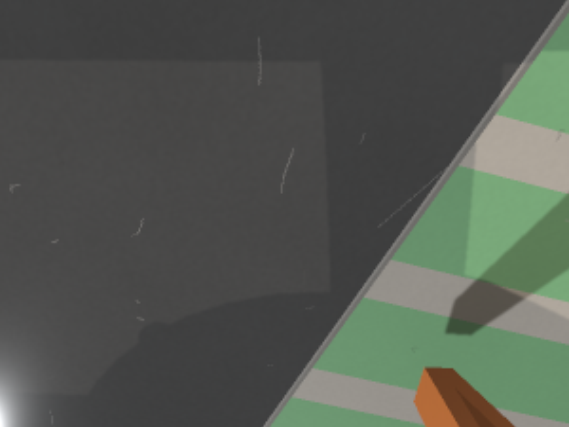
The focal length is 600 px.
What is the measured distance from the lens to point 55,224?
0.069 meters

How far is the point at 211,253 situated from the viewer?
0.242ft

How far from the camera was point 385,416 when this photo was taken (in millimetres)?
104

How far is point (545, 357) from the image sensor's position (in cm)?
10.1

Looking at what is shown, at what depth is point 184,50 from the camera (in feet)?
0.201

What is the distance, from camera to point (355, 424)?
0.104m

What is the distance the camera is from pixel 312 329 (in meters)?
0.082

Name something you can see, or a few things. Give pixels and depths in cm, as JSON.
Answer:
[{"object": "phone", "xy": [131, 99], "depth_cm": 6.3}]
